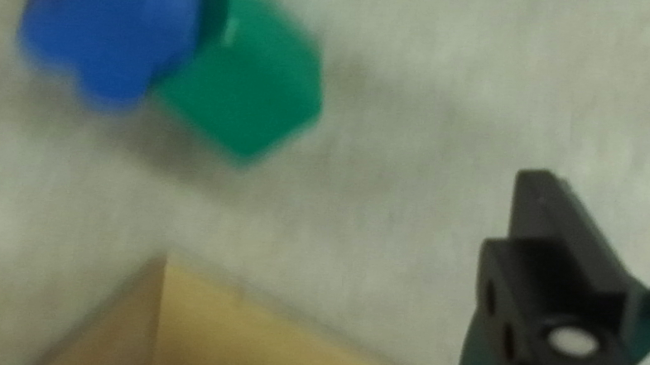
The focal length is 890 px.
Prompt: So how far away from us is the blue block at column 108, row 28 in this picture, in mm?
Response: 223 mm, roughly.

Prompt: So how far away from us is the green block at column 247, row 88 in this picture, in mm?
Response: 245 mm, roughly.

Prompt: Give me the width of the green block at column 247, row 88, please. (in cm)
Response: Approximately 4.2 cm.

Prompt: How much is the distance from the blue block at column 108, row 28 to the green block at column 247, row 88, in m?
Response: Looks like 0.042 m.

